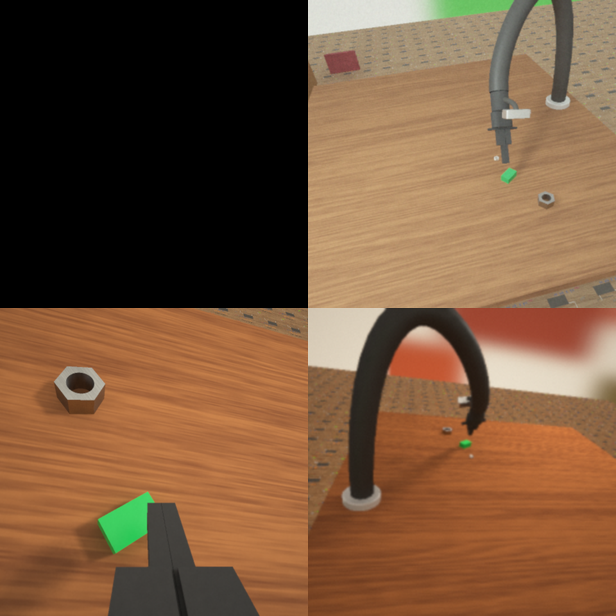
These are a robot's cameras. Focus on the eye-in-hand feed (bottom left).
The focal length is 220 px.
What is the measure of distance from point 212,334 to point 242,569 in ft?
0.968

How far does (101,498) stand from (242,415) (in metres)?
0.185

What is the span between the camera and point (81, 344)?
0.242m

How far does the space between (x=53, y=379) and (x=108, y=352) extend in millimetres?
73

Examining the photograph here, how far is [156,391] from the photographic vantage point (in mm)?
240

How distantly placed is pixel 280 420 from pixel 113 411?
0.198 m

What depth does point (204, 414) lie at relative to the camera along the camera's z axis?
0.244m

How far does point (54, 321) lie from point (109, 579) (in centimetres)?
27.3

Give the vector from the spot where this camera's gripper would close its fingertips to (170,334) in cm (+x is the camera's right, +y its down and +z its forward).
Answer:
(1.8, -19.7, 16.4)

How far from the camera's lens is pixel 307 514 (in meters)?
0.222

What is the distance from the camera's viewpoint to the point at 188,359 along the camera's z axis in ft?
0.906

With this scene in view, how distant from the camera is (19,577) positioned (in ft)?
0.462

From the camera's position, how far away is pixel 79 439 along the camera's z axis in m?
0.193

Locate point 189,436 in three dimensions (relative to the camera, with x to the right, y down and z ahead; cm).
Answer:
(3.6, -2.6, 22.6)

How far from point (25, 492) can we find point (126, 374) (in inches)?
6.18

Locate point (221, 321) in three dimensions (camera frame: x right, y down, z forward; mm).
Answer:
(100, -208, 331)

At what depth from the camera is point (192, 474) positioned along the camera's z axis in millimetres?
207

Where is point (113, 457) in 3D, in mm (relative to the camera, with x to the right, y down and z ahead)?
(-36, -4, 194)

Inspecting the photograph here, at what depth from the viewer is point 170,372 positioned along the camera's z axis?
25.8 cm
